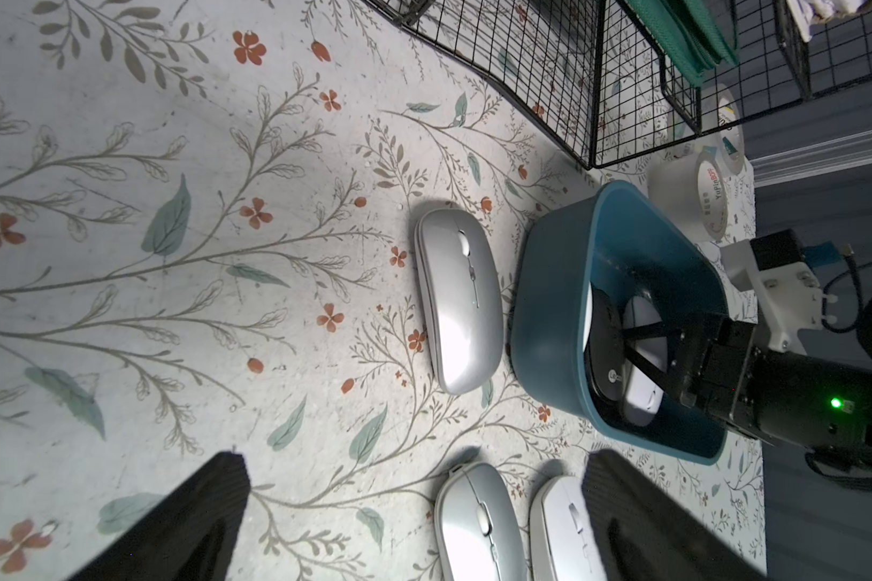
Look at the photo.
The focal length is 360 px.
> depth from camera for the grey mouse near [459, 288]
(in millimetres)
~216 millimetres
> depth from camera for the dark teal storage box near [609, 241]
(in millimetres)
~323 millimetres
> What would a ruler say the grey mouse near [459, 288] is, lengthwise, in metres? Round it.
~0.11 metres
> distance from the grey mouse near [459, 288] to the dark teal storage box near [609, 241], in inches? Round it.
~7 inches
